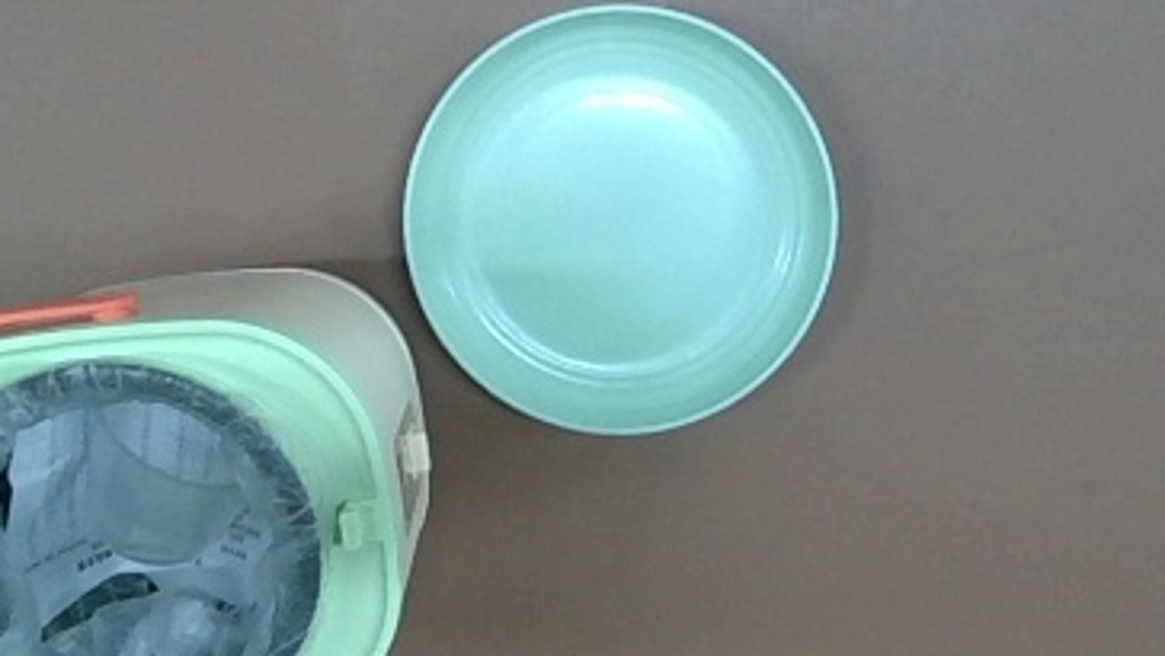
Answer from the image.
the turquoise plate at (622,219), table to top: 18 mm
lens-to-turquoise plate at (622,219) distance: 592 mm
